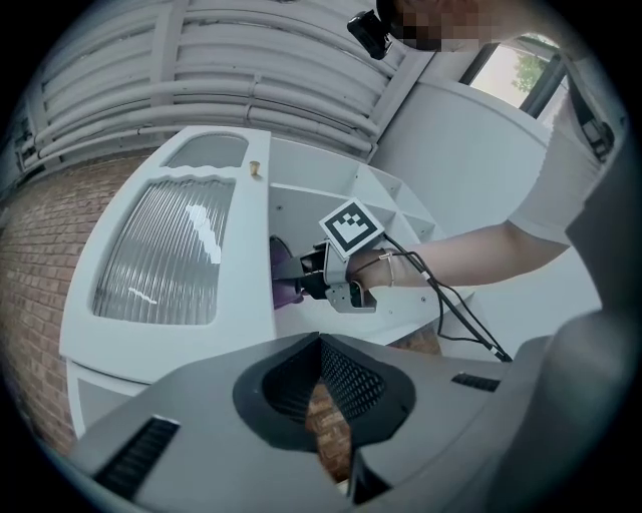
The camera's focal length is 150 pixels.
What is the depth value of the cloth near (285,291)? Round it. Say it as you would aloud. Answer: twenty-five centimetres
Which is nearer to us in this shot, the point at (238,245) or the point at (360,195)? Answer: the point at (238,245)
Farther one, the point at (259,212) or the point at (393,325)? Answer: the point at (393,325)
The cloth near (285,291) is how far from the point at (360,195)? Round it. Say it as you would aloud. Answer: fifty-four centimetres
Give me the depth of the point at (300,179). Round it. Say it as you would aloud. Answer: sixty centimetres
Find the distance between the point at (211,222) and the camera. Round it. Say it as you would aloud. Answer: nineteen centimetres
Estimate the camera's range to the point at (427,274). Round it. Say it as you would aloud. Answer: eighteen centimetres
